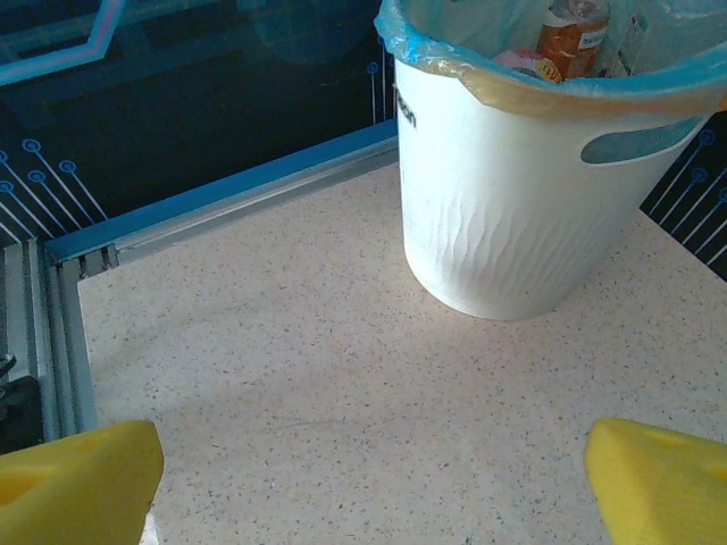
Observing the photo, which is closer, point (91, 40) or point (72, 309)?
point (91, 40)

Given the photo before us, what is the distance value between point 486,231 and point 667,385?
0.881 feet

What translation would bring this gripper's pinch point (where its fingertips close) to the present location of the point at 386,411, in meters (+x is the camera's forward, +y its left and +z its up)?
(0.357, -0.020, -0.102)

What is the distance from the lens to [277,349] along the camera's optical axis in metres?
0.494

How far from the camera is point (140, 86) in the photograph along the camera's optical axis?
0.522 metres

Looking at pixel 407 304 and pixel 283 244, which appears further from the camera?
pixel 283 244

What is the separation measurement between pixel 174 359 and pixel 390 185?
36.0 cm

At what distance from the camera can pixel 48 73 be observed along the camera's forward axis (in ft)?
1.543

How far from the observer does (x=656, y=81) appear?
25.1 cm

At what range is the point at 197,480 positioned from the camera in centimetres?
41.8

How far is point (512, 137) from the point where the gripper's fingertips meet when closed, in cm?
24.7

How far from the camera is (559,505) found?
0.396 metres

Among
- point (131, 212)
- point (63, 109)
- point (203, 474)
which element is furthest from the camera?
point (131, 212)

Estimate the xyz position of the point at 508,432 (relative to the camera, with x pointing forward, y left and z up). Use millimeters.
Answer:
(434, -140, -152)

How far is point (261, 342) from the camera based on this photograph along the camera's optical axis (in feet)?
1.637

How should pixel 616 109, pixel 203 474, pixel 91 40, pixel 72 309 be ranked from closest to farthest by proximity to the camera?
pixel 616 109 < pixel 203 474 < pixel 91 40 < pixel 72 309

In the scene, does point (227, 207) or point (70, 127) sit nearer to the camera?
point (70, 127)

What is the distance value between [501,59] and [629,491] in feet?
1.488

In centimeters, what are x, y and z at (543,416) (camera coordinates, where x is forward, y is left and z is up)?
(44.1, -17.8, -13.9)

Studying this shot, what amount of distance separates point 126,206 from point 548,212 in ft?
1.855

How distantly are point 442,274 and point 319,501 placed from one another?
251 mm

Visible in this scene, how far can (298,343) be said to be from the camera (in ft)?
1.629

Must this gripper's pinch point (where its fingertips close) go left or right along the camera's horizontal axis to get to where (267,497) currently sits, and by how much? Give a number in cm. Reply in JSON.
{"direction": "left", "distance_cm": 9.2}

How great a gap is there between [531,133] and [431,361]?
10.75 inches

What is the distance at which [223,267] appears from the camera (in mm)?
560

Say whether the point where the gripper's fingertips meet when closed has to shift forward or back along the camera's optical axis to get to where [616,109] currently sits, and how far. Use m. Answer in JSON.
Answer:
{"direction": "forward", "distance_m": 0.156}

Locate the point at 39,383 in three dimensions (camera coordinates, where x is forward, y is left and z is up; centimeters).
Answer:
(47.9, 35.5, -11.6)
